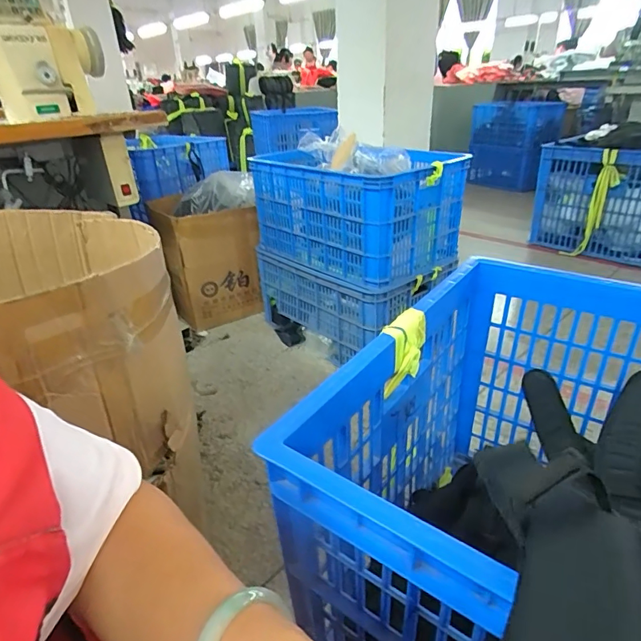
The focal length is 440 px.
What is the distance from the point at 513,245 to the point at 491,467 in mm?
2076

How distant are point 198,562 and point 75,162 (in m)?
1.44

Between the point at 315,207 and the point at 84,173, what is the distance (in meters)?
0.76

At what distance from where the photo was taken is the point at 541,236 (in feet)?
7.03

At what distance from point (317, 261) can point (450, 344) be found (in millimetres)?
593

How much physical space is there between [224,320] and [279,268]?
333 millimetres

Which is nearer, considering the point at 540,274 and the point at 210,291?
the point at 540,274

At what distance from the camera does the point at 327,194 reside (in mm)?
1176

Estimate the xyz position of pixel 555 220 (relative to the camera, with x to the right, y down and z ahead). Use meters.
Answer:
(1.122, -0.476, 2.100)

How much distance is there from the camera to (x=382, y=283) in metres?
1.17

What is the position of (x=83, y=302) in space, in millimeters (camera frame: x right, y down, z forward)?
(-239, -18, 443)

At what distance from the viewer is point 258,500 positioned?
0.98 m

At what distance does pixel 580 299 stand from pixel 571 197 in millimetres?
1503

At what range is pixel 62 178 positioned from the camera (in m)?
1.41

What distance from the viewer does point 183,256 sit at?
1.46 m

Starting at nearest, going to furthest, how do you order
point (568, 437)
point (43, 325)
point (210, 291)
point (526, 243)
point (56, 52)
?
point (43, 325) → point (568, 437) → point (56, 52) → point (210, 291) → point (526, 243)

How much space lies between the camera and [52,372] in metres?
0.43

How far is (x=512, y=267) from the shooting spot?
80.3cm

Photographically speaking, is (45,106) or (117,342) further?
(45,106)

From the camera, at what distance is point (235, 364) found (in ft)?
4.60

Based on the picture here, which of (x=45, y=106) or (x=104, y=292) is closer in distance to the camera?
(x=104, y=292)

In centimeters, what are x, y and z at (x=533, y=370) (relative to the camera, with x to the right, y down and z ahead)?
(41.5, 9.8, 85.7)

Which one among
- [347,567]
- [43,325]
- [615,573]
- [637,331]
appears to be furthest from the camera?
[637,331]
